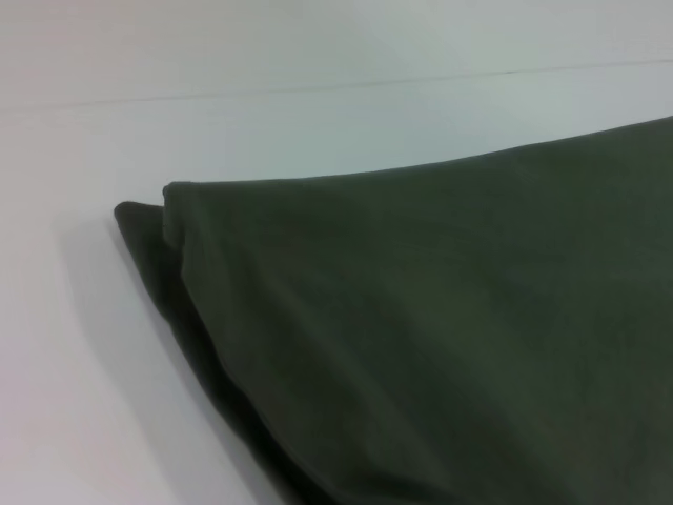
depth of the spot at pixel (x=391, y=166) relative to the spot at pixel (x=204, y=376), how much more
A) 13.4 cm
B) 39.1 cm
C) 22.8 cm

A

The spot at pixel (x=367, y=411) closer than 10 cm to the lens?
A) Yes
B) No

B

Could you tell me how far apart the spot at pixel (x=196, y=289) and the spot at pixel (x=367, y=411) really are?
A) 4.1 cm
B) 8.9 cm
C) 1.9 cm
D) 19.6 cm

B

